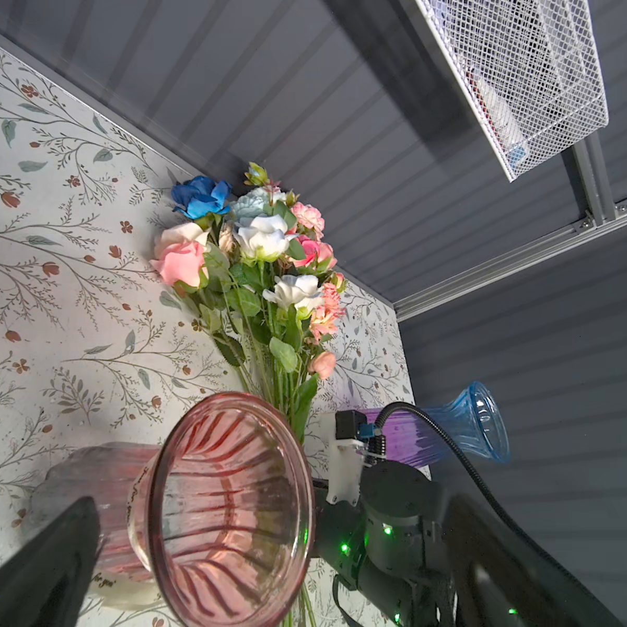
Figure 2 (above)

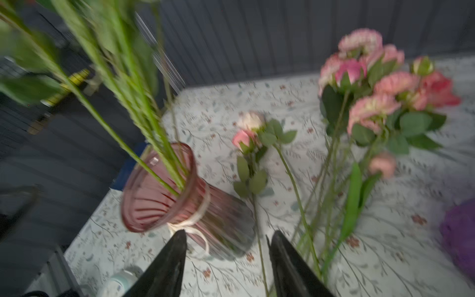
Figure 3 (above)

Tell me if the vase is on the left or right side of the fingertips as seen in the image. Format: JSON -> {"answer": "left"}
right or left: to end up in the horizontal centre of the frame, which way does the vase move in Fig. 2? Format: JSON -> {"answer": "left"}
